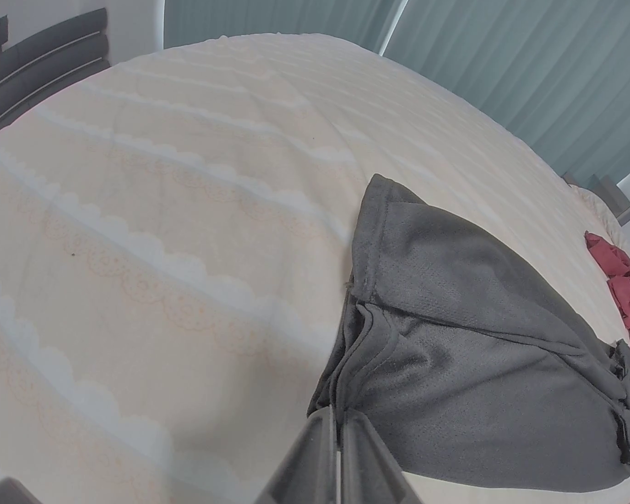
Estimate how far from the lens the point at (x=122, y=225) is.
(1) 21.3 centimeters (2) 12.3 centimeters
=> (2)
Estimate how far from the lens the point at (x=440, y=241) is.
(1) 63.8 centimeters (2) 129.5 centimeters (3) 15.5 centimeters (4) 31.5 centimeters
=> (3)
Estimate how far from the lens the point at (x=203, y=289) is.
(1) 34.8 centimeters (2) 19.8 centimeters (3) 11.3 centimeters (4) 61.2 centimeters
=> (3)
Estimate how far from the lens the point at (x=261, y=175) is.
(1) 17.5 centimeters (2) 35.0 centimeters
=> (1)
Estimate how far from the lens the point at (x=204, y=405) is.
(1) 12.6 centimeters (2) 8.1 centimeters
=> (2)
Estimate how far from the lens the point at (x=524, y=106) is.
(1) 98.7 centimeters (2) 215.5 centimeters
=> (1)
